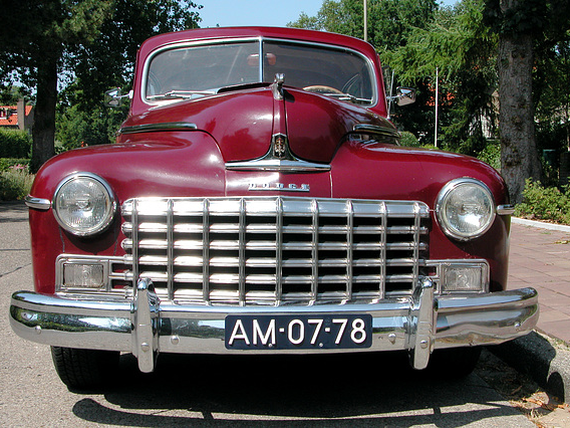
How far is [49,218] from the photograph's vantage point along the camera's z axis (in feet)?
9.22

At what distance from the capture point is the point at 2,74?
23.4 metres

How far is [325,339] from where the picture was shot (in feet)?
8.34

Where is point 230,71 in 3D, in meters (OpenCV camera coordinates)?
(-0.35, -0.91, 4.16)

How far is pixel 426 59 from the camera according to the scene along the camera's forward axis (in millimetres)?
18013

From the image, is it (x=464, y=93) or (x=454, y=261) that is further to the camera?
(x=464, y=93)

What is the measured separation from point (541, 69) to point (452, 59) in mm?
2322

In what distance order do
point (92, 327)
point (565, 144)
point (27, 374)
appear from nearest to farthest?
point (92, 327) < point (27, 374) < point (565, 144)

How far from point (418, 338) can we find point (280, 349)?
21.9 inches

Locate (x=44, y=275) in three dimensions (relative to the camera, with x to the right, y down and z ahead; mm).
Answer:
(-1059, 272, 2840)

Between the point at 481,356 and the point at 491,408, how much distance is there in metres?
1.03

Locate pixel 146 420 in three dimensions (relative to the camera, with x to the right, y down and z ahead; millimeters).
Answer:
(-625, 927, 2904)

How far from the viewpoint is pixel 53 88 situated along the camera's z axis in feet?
78.1

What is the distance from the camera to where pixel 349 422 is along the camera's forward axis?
2913mm

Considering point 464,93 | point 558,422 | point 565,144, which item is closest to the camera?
point 558,422

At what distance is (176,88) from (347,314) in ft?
7.42

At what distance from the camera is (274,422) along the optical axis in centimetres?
291

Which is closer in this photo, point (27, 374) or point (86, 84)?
point (27, 374)

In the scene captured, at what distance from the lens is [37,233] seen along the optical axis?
2.82 meters

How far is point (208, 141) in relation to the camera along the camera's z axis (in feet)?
9.95

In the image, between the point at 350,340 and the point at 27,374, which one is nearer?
the point at 350,340

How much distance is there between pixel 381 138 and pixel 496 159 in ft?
64.7

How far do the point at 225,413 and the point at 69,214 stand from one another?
1155 mm
